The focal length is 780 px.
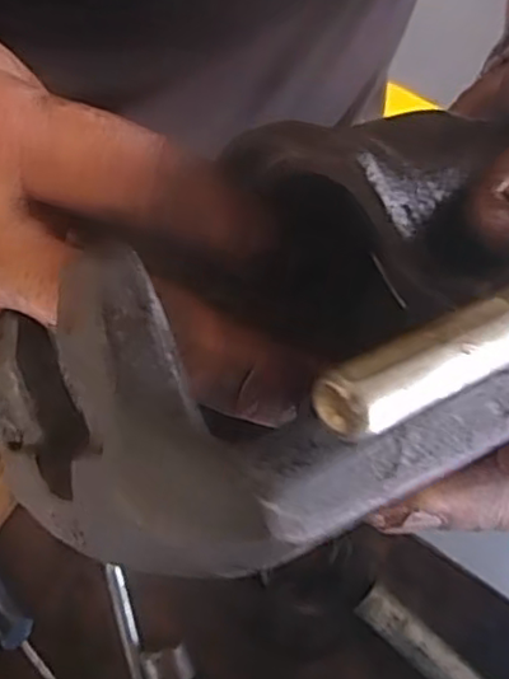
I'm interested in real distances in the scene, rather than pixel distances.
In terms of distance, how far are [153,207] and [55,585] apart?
395 millimetres

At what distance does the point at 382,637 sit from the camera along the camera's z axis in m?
0.505

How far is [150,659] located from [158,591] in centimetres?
4.0

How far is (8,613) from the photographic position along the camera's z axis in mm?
473

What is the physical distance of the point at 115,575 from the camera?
0.499 meters

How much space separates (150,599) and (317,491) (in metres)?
0.422

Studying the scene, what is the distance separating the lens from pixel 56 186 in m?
0.158

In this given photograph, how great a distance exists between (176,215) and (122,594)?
0.383 m

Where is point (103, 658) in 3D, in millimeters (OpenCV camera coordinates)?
(-96, 196, 493)

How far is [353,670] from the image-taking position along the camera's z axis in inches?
20.13

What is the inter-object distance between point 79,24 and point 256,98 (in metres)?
0.083

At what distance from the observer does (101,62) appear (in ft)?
0.801

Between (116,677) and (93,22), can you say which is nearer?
(93,22)

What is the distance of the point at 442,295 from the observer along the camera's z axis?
140 millimetres

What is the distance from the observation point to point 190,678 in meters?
0.482

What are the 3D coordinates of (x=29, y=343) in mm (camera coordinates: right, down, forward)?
(-49, 1, 163)

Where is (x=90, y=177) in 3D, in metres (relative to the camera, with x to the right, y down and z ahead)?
(-0.035, -0.034, 0.158)

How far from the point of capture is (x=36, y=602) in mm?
492

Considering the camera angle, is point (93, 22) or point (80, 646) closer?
point (93, 22)

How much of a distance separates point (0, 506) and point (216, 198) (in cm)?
37.9
